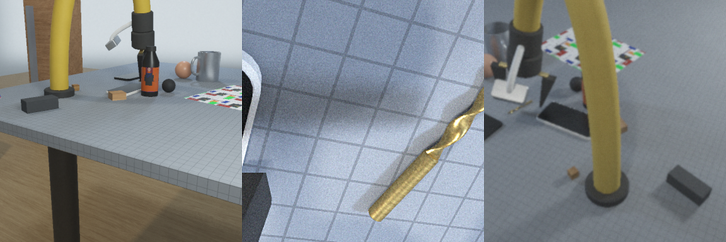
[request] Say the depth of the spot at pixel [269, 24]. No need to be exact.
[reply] Approximately 136 millimetres.
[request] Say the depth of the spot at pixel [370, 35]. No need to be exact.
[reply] Approximately 141 millimetres.
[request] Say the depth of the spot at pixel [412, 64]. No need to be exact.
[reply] Approximately 148 millimetres.
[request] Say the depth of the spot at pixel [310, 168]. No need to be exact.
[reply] Approximately 166 millimetres.
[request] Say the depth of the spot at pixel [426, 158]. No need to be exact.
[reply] Approximately 163 millimetres.
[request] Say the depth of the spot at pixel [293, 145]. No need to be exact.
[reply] Approximately 160 millimetres.
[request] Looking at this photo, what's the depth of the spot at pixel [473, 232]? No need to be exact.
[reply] That's 196 millimetres.
